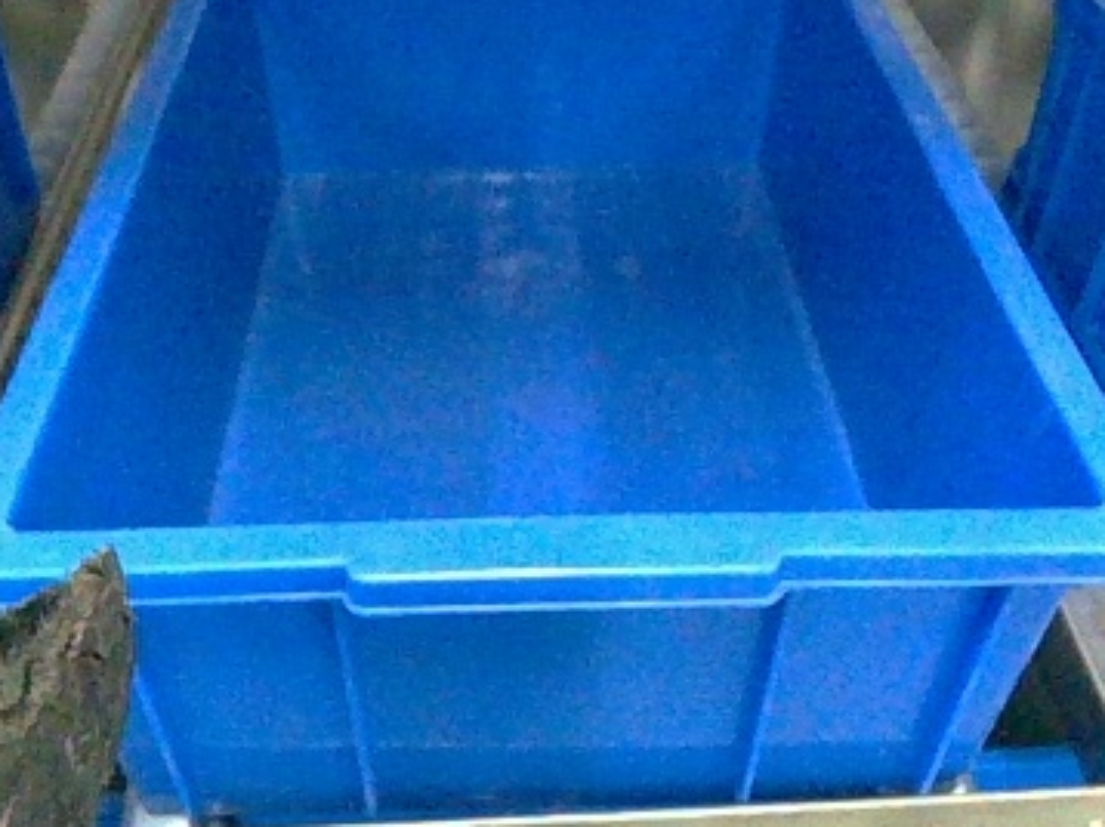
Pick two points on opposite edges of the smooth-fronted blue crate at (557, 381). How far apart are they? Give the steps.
Real size: about 34.9 cm
Edges: (16, 375), (1075, 354)
Size in the image = sqrt((1075 - 16)^2 + (375 - 354)^2) = 1059 px
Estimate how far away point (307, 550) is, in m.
0.344
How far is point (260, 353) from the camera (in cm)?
67.5
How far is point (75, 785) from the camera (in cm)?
9.0
